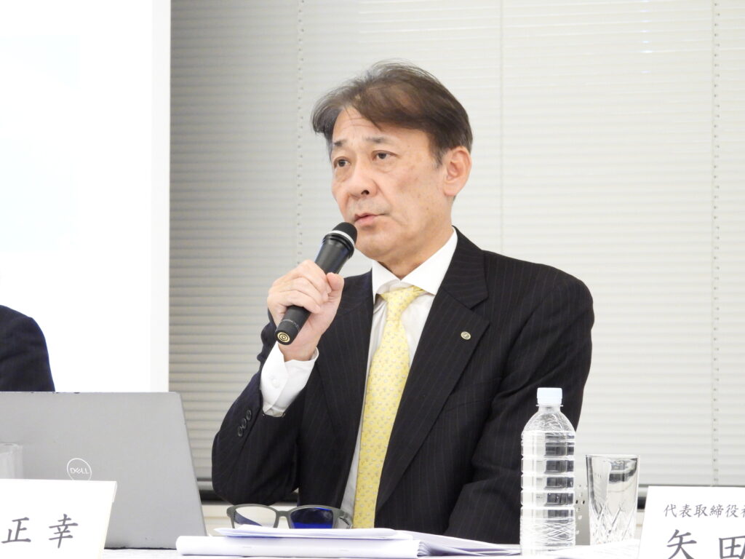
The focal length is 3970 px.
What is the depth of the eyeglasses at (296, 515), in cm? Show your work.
Endpoints: (227, 516), (349, 517)
True span ≈ 15.1 cm
Span in the image = √((349 - 227)² + (517 - 516)²) = 122 px
Depth = focal length × true span / span in the image = 3970 × 15.1 / 122 = 491.4 cm
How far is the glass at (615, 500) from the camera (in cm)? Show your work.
Endpoints: (612, 455), (612, 543)
True span ≈ 10.9 cm
Span in the image = 543 - 455 = 88 px
Depth = focal length × true span / span in the image = 3970 × 10.9 / 88 = 491.7 cm
